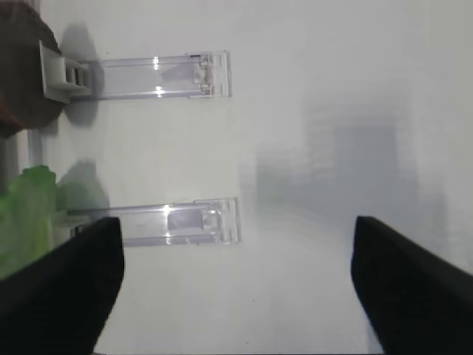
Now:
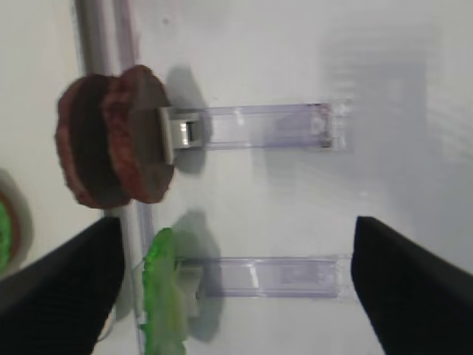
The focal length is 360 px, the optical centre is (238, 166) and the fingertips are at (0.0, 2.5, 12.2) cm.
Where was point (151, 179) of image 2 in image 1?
[18, 100]
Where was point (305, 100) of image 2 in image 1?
[189, 52]
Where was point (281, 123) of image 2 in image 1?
[166, 74]
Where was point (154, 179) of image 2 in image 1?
[23, 102]
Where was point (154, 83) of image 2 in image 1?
[38, 23]
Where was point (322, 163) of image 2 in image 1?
[204, 110]
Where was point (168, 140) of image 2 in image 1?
[42, 74]
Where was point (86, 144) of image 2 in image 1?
out of view
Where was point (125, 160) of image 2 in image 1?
out of view
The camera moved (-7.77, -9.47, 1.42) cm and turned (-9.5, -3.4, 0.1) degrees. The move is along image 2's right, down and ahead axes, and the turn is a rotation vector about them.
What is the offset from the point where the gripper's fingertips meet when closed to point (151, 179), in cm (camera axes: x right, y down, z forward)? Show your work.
Match in image 1: (18, 100)
Lens distortion: small
With the camera's turn undone = (18, 100) rotated by (9.5, 3.4, -0.1) degrees = (37, 40)
Disparity in y = 40 - 179 = -139 px
Pixels from centre = 40 - 166 = -126 px
Depth = (focal length * move down - pixels from centre * move ahead) / disparity = (360 * (-9.47) - (-126) * 1.42) / (-139) = (-3409.2 - (-178.92)) / (-139) = -3230.28 / (-139) = 23.2 cm
Right of the camera = (x - centre x) * depth / focal length = (151 - 238) * 23.2 / 360 = -5.6 cm
Down from the camera = (y - centre y) * depth / focal length = (179 - 166) * 23.2 / 360 = 0.8 cm
Offset = (right, down, depth) - fingertips = (-5.6, 0.8, 23.2) - (0.0, 2.5, 12.2) = (-5.6, -1.7, 11.0) cm
Is that point where the fingertips would close? no
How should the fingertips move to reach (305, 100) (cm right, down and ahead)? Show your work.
Match in image 1: (189, 52)
Lens distortion: small
With the camera's turn undone = (189, 52) rotated by (9.5, 3.4, -0.1) degrees = (208, -17)
Disparity in y = -17 - 100 = -117 px
Pixels from centre = -17 - 166 = -183 px
Depth = (focal length * move down - pixels from centre * move ahead) / disparity = (360 * (-9.47) - (-183) * 1.42) / (-117) = (-3409.2 - (-259.86)) / (-117) = -3149.34 / (-117) = 26.9 cm
Right of the camera = (x - centre x) * depth / focal length = (305 - 238) * 26.9 / 360 = 5.0 cm
Down from the camera = (y - centre y) * depth / focal length = (100 - 166) * 26.9 / 360 = -4.9 cm
Offset = (right, down, depth) - fingertips = (5.0, -4.9, 26.9) - (0.0, 2.5, 12.2) = (5.0, -7.4, 14.7) cm
Is that point where the fingertips would close? no
